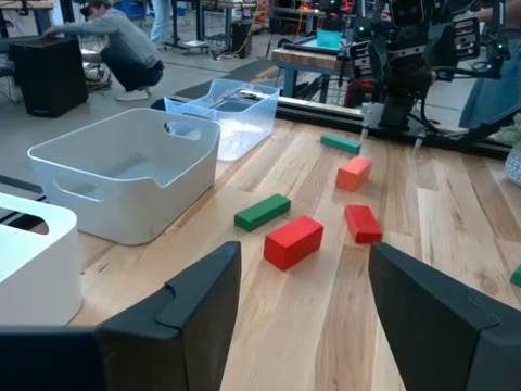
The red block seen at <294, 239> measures 3.9 centimetres across.
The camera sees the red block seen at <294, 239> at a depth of 34.9 centimetres.
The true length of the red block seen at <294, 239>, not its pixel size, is 6.9 centimetres.
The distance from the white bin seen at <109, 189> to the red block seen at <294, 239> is 18.0 centimetres.
